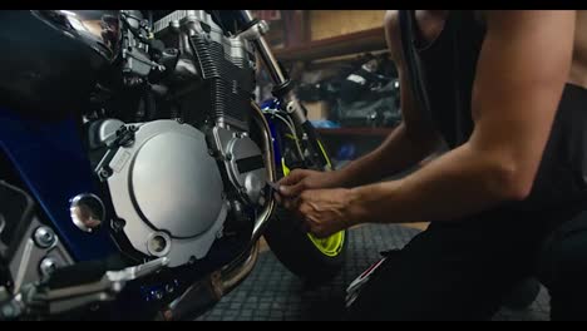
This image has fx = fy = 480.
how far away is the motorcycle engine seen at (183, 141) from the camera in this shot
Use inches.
28.5in
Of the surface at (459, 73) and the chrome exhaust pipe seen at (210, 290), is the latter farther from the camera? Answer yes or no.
yes
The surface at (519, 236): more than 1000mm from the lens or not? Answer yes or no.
no
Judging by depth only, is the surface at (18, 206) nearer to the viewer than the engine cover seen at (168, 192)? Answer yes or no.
yes
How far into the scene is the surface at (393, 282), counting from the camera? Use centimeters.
68.4cm
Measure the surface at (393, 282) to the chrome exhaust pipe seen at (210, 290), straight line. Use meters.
0.280m
